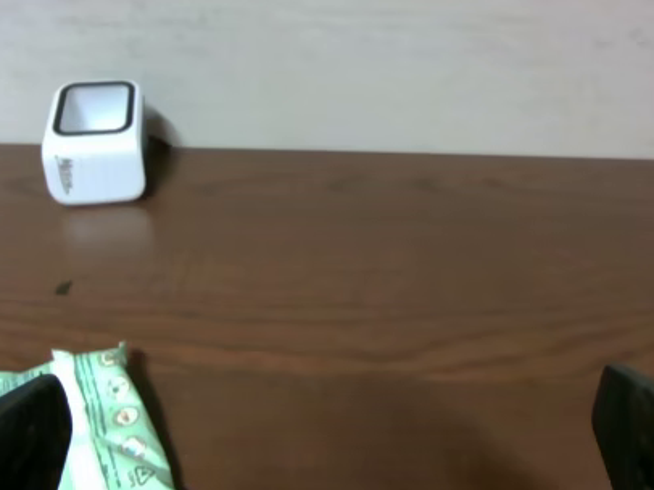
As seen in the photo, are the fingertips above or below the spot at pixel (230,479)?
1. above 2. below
1.
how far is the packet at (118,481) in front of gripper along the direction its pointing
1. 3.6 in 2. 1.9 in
1.
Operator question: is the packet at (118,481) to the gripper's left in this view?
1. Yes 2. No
1.
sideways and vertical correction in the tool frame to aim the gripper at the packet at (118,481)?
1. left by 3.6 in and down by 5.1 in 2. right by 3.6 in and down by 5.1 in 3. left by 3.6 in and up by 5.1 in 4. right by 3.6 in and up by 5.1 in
1.
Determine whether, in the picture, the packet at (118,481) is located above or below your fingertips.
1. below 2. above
1.
